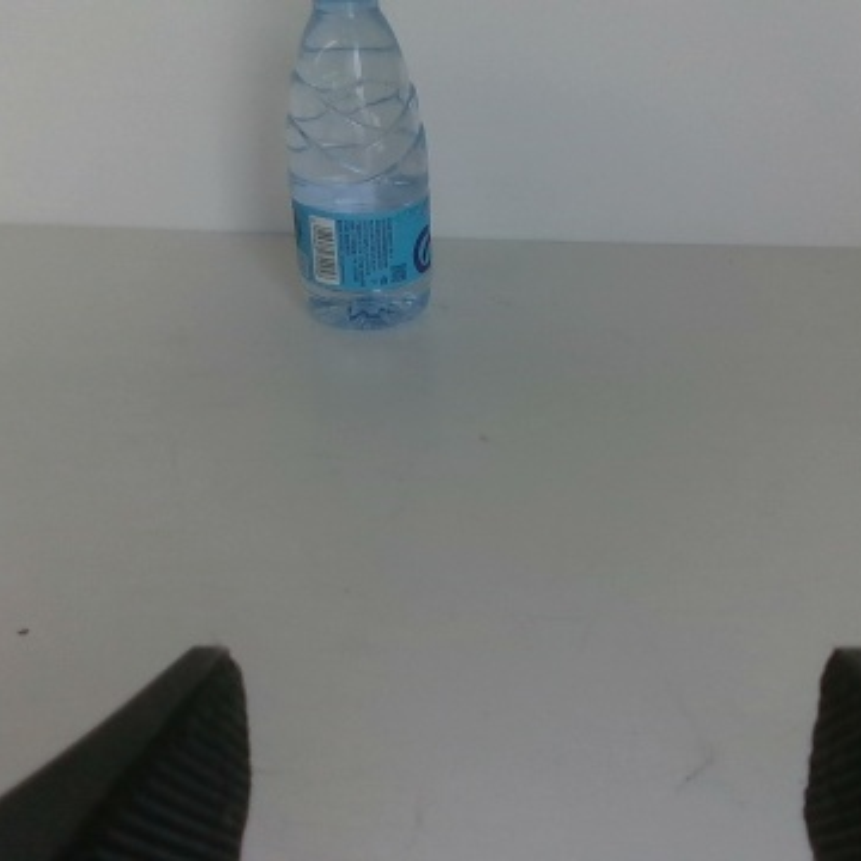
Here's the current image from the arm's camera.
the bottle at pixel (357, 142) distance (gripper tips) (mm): 408
